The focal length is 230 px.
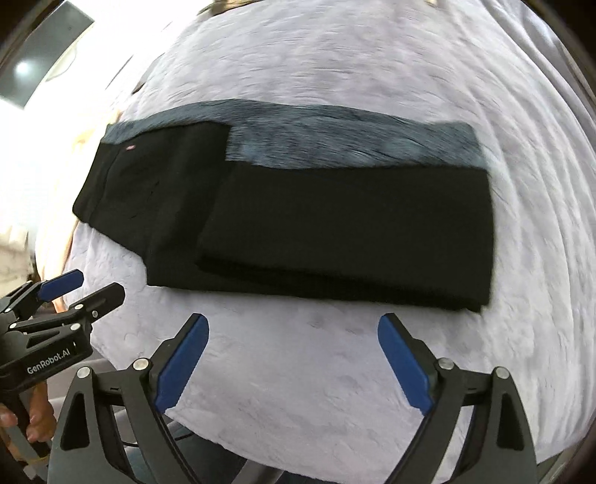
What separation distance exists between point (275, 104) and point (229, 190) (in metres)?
0.117

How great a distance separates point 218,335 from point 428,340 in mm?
192

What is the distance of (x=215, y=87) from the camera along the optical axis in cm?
24.9

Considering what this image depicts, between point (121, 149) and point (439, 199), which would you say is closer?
point (439, 199)

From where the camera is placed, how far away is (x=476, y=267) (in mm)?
143

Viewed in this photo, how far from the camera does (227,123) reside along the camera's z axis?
211mm

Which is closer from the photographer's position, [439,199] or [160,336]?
[439,199]

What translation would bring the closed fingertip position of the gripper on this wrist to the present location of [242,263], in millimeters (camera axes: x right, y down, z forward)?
(-42, -28, 42)

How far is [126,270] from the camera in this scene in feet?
0.776

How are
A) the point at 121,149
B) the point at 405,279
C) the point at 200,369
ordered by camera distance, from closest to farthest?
the point at 405,279, the point at 200,369, the point at 121,149

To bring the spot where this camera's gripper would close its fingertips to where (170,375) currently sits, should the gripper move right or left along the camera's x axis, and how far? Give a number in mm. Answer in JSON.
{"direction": "left", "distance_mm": 48}

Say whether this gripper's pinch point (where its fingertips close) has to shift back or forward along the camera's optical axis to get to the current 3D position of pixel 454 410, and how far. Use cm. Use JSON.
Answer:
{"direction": "back", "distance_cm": 8.5}

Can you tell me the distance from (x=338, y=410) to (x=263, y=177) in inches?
8.38

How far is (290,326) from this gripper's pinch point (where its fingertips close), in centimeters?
6.2

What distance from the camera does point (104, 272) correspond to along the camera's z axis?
0.247 m

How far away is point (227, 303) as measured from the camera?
0.201 meters

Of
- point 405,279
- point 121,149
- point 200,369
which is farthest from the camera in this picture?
point 121,149

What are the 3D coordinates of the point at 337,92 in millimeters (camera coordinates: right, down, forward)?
(46, -179, 208)

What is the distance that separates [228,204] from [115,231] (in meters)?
0.205

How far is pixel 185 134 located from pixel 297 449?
0.370 meters

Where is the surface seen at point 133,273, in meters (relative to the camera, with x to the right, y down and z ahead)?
(-0.203, 0.026, 0.232)

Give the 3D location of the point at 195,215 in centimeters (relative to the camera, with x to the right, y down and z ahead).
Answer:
(-9.2, -3.4, 19.2)

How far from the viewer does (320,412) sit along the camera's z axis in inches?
6.62

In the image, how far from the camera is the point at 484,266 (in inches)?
5.57

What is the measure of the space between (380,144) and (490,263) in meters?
0.140

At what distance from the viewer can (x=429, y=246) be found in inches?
5.94
